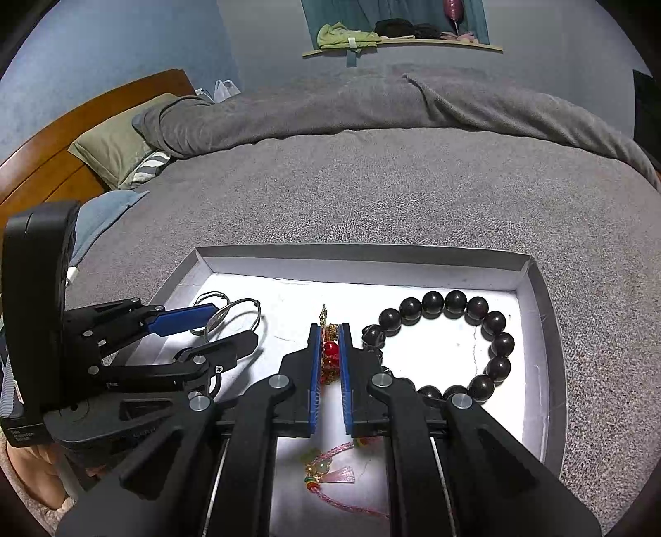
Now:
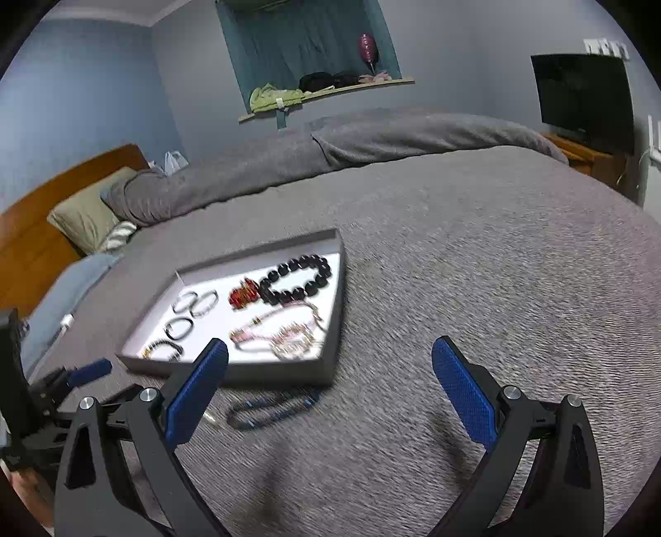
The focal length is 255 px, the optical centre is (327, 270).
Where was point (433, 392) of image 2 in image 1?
out of view
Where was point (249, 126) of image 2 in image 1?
[315, 62]
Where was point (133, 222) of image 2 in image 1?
[167, 153]
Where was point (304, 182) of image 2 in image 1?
[397, 132]
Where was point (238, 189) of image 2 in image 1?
[303, 126]
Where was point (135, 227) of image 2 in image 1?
[168, 159]
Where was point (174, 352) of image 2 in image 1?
hidden
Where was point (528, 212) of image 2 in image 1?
out of view
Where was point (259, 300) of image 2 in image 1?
hidden
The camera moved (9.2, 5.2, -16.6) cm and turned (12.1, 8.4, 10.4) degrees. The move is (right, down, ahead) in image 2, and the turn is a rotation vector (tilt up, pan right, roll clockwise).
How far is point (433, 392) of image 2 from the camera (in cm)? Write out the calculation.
Same point in image 1: out of view, so can't triangulate
Depth ≈ 14.3 cm
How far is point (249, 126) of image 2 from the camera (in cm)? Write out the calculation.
Same point in image 1: (315, 62)
Lens distortion: too large to triangulate
Depth ≈ 200.0 cm
